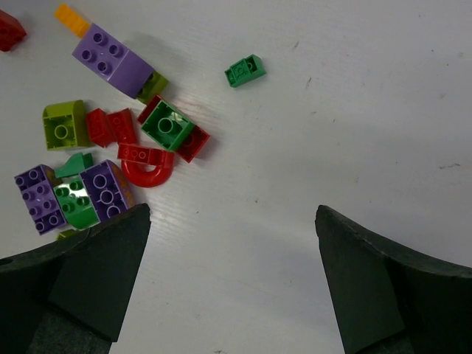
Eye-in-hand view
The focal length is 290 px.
Input: Suppose the small green brick located at <248, 69> is pushed on its right side, camera view. Does it slide toward the purple brick located at <107, 57>?
Output: yes
Input: In the camera's view, should the gripper head right or left to get from the small green brick located at <248, 69> to the purple brick located at <107, 57>?
Output: left
